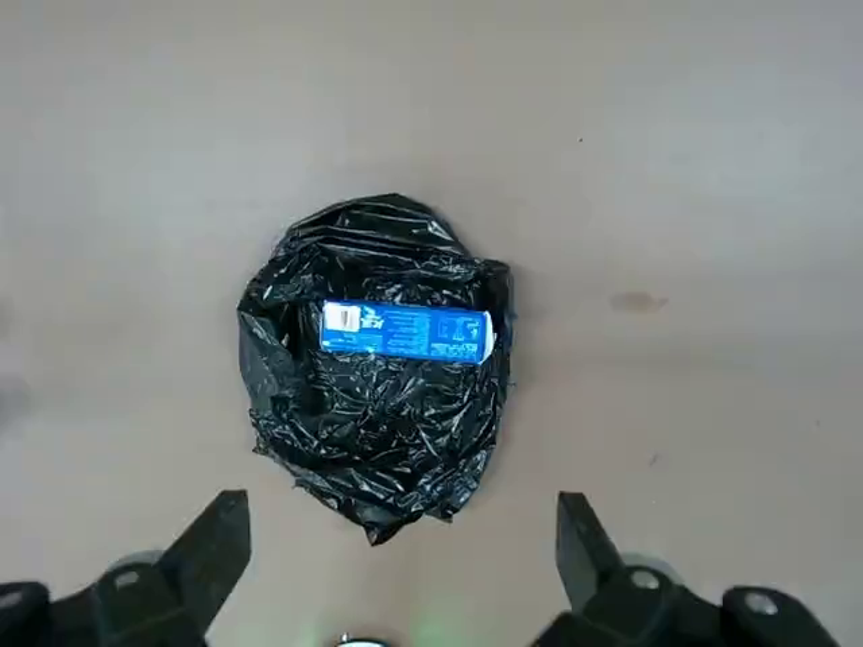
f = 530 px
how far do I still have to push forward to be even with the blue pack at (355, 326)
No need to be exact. 41 centimeters ahead.
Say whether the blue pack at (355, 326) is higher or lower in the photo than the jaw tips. In the photo, the blue pack at (355, 326) appears higher than the jaw tips.
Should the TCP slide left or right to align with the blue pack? Easy: left.
